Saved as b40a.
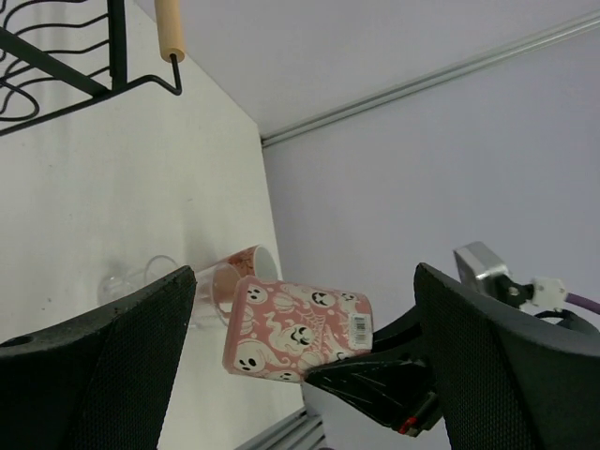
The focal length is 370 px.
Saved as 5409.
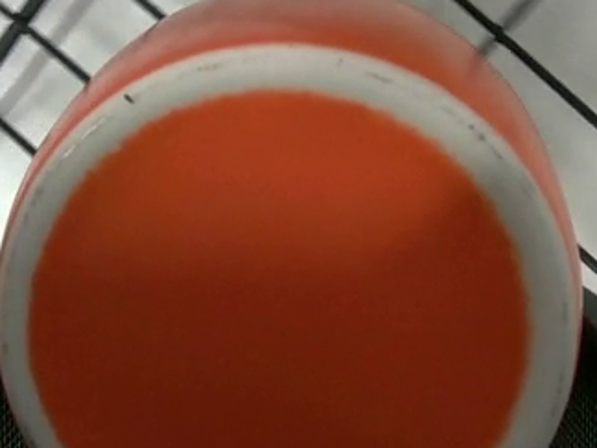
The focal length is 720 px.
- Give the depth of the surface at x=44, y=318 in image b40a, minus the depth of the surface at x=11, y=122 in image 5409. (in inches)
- 4.0 inches
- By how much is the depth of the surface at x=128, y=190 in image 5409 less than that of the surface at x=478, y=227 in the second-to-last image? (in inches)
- 28.5 inches
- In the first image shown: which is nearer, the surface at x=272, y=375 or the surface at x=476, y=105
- The surface at x=272, y=375
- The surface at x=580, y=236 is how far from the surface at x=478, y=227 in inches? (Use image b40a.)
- 7.4 inches
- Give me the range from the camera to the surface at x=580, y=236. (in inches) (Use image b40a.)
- 28.7 inches
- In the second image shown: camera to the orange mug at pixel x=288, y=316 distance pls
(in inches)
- 3.2 inches
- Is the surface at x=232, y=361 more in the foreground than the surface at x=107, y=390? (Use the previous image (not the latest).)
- No
